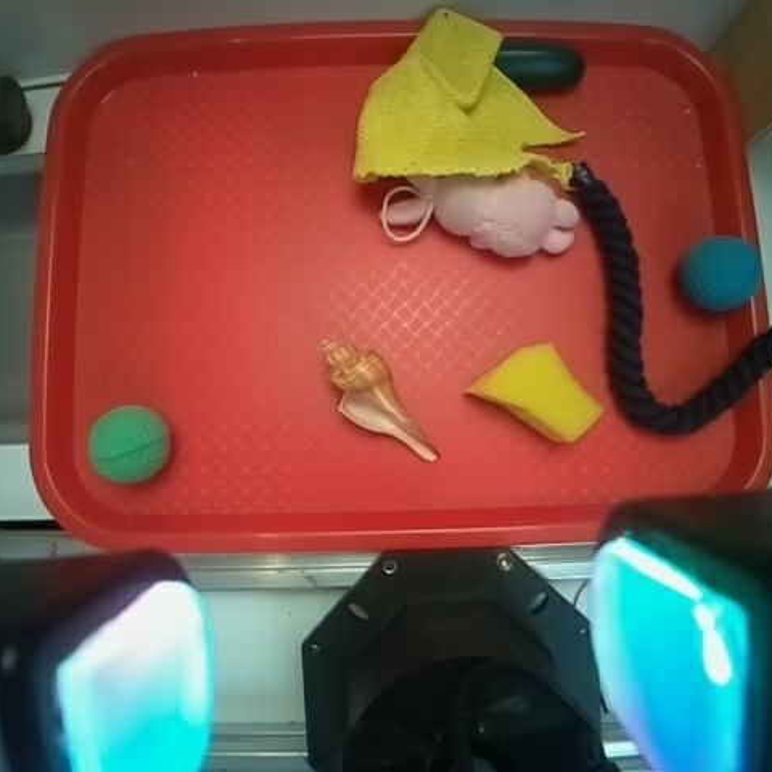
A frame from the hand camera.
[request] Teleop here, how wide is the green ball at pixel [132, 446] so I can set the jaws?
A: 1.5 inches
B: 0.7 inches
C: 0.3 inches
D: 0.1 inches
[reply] A
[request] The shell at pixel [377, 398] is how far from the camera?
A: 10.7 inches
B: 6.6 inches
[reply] A
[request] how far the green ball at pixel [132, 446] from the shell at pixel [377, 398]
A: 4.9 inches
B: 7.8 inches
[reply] A
